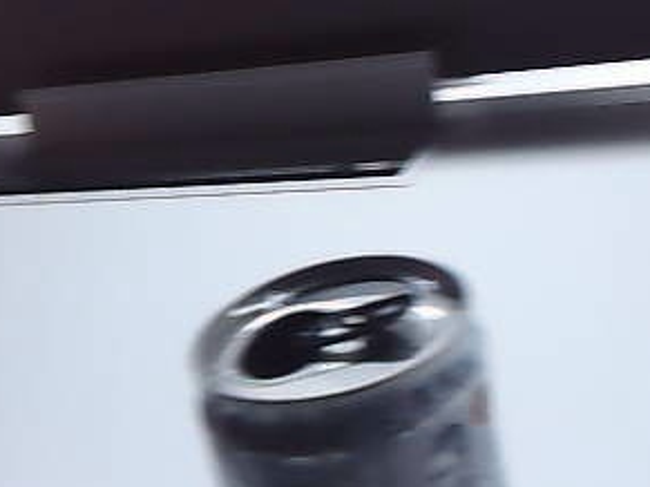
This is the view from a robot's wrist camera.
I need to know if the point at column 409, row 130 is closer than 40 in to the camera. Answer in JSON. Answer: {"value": true}
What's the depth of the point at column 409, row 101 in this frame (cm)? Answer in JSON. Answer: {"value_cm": 71.1}
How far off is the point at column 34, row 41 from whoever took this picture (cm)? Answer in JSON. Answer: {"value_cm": 85.4}
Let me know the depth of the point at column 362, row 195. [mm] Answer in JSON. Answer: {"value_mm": 639}
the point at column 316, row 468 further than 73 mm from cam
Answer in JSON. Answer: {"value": true}
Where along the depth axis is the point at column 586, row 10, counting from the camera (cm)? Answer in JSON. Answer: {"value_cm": 66.0}
